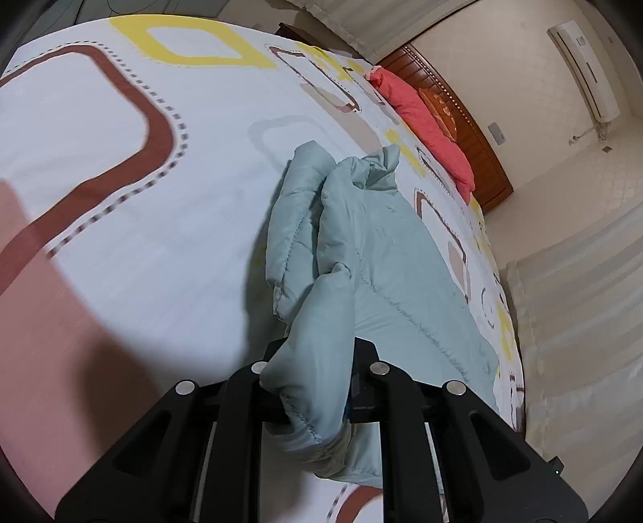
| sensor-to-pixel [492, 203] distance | 1576 millimetres. |
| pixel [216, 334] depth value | 120 millimetres. |
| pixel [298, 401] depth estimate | 64 millimetres. |
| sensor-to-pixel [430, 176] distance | 744 millimetres. |
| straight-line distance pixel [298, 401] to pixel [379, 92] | 1353 millimetres. |
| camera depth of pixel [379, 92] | 1031 millimetres. |
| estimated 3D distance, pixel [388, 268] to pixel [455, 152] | 1290 millimetres. |
